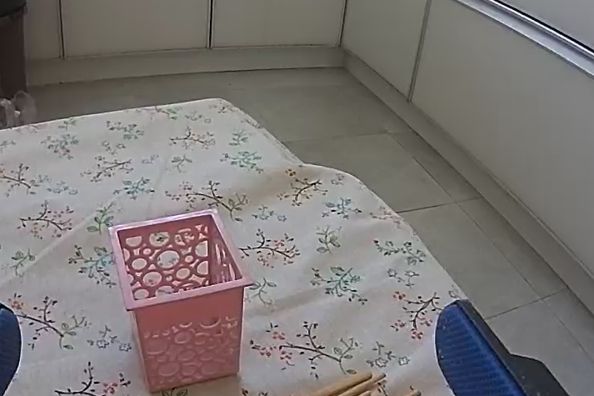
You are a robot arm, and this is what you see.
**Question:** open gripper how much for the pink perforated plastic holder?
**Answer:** ~74 millimeters

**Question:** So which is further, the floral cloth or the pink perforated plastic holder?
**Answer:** the floral cloth

